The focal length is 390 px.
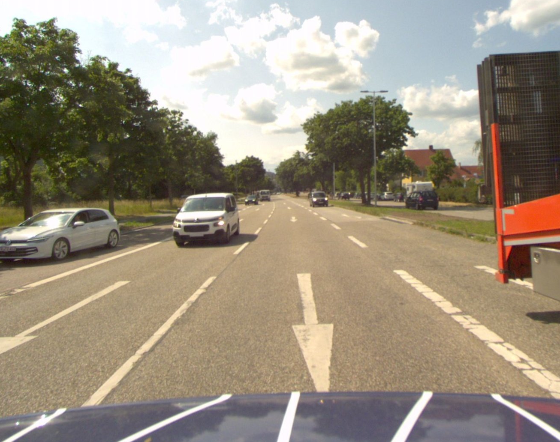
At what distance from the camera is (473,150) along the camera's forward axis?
56.9 m

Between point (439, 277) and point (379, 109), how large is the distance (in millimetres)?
30244

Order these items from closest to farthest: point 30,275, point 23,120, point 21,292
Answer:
point 21,292 → point 30,275 → point 23,120

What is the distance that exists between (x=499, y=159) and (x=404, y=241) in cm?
823

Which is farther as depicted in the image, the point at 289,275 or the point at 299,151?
the point at 299,151

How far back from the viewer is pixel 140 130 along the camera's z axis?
3101cm

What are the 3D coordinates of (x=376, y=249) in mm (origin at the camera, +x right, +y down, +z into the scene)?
(2813, 804, 11188)

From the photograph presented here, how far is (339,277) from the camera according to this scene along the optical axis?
302 inches

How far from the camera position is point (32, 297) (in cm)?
737

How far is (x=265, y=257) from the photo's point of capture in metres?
10.6

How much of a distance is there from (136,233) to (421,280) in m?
16.7

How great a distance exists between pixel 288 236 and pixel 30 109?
42.7ft

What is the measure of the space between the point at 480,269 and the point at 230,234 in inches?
334

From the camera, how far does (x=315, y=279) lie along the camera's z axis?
7617 millimetres

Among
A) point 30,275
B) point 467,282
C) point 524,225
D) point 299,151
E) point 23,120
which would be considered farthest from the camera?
point 299,151

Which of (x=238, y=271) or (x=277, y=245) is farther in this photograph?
(x=277, y=245)

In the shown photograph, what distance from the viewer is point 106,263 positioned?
435 inches

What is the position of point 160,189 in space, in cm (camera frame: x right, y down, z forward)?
(-2287, -625, 7653)

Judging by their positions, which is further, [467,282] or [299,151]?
[299,151]

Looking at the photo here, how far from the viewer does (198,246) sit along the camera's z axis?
45.1 ft

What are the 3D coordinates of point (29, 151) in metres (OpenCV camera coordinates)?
(-14.08, -3.97, 22.55)

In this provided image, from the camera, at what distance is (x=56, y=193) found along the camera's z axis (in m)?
46.4

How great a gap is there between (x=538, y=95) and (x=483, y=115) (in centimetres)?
63
